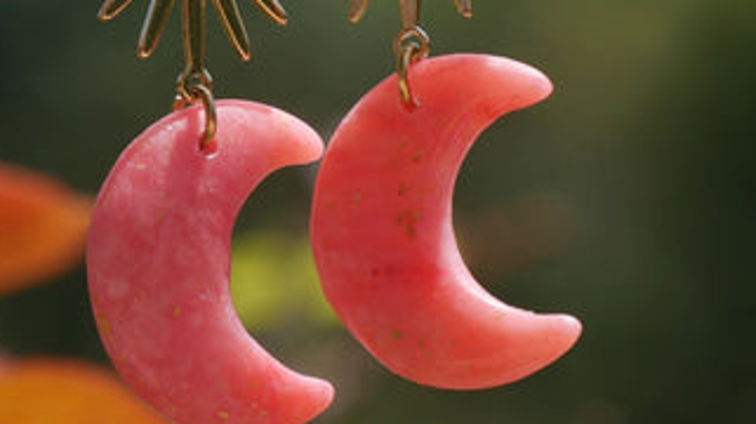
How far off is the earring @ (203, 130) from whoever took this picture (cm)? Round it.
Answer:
The earring @ (203, 130) sits about 22 cm away.
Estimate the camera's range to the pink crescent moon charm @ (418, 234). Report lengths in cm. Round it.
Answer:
The camera is 21 cm from the pink crescent moon charm @ (418, 234).
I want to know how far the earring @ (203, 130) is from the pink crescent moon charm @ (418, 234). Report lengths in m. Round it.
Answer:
0.02 m
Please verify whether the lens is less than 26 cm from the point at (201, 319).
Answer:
yes
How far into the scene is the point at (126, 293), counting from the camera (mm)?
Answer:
210 mm from the camera.
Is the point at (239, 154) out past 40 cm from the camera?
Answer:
no
